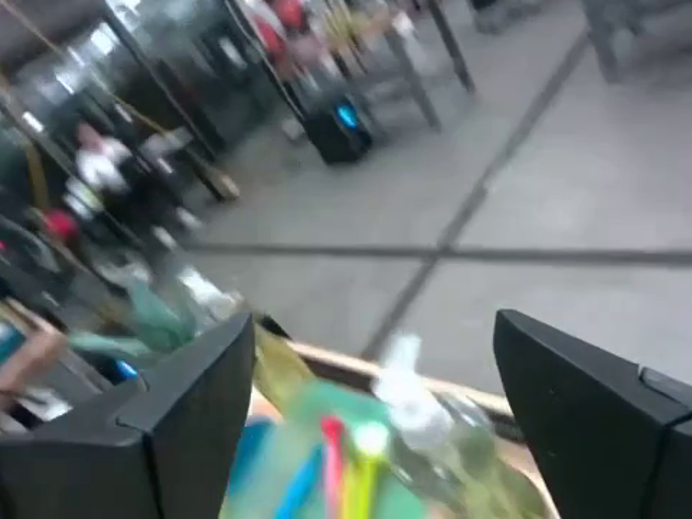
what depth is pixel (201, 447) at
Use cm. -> 7.3 cm
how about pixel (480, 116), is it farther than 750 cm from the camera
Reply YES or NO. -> NO
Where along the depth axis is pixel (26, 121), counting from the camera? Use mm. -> 3885 mm
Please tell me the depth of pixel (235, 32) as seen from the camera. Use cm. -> 499.6 cm
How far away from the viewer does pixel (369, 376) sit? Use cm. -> 58.0 cm
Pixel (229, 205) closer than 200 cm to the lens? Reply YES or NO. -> NO
